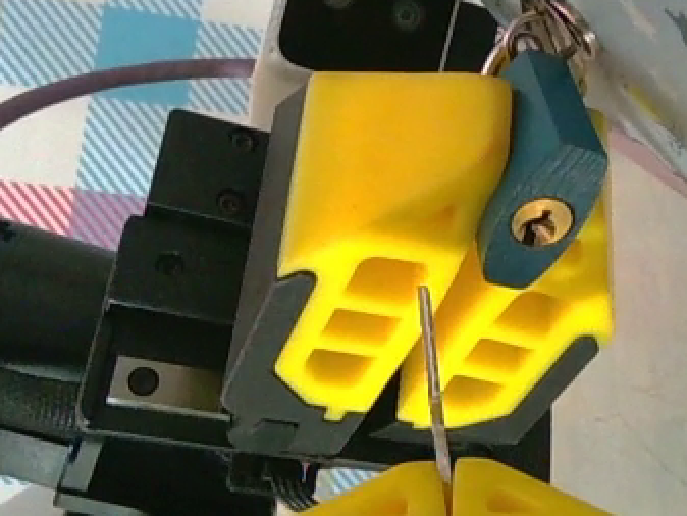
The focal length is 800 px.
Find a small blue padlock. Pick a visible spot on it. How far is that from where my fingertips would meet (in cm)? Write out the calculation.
Where the fingertips would meet: at (447, 507), depth ≈ 9.3 cm
Small blue padlock: at (543, 172), depth ≈ 10.3 cm
Ahead = object depth - fingertip depth = 10.3 - 9.3 = 1.0 cm
Right of the fingertips ≈ 1.2 cm
Down from the fingertips ≈ -3.9 cm
Distance = sqrt(ahead^2 + right^2 + down^2) = sqrt(1.0^2 + 1.2^2 + (-3.9)^2) = 4.2 cm
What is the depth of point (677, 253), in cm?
31.3
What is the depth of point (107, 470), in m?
0.244
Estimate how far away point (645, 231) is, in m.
0.341
